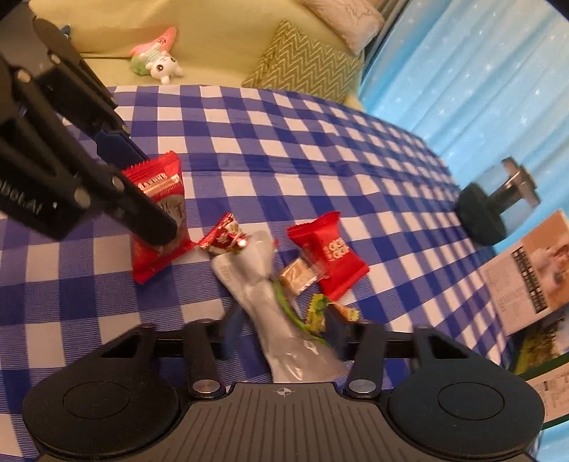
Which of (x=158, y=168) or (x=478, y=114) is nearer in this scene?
(x=158, y=168)

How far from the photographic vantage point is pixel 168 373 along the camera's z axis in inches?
4.53

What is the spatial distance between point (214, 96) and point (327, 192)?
0.180m

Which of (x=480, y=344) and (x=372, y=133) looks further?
(x=372, y=133)

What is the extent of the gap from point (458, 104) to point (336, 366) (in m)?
0.923

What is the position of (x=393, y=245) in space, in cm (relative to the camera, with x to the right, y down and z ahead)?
(11.6, -0.1, 26.5)

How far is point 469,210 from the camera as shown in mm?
382

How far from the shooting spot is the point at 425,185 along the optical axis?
1.309ft

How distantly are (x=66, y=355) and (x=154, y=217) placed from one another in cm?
9.6

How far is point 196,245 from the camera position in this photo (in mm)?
173

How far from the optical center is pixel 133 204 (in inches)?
3.74

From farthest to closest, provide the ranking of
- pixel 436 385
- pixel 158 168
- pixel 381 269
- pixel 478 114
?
1. pixel 478 114
2. pixel 381 269
3. pixel 158 168
4. pixel 436 385

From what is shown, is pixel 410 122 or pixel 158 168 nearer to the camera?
pixel 158 168

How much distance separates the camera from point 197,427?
4.3 centimetres

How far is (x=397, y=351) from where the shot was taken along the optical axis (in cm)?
8.1

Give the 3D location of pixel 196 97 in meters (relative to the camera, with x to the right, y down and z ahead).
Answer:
(-0.101, -0.173, 0.264)

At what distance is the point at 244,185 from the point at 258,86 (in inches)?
37.56

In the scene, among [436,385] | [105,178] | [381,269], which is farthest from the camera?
[381,269]

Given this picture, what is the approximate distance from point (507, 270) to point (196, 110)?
48.5 centimetres

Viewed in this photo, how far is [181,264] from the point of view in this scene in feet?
0.532

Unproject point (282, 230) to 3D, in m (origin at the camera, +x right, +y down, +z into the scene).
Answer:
(-0.001, -0.012, 0.212)

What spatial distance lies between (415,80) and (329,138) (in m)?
0.888

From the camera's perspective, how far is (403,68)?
0.880 metres
